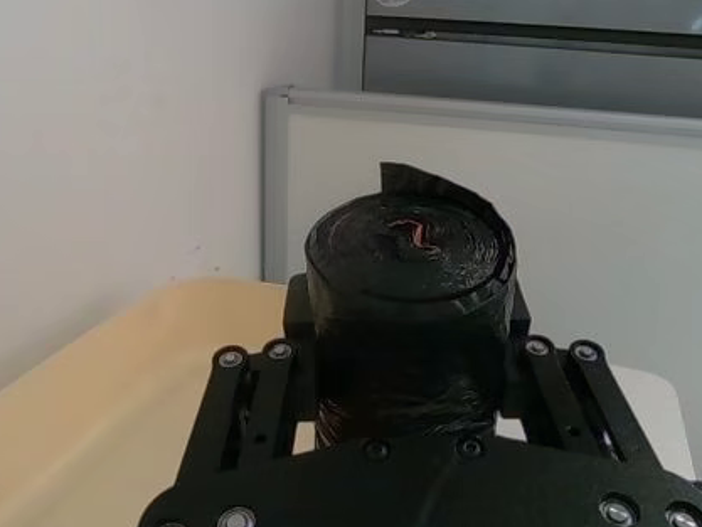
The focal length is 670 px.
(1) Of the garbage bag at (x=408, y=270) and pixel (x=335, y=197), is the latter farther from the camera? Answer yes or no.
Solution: Yes
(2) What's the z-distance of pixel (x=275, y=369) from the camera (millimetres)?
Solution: 156 mm
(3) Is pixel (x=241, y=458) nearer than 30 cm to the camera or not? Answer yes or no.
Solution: Yes
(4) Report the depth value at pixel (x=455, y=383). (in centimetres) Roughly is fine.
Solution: 15 cm
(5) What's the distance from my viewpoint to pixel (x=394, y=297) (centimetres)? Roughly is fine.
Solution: 15 cm
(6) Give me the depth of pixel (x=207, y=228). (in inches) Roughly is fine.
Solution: 29 in
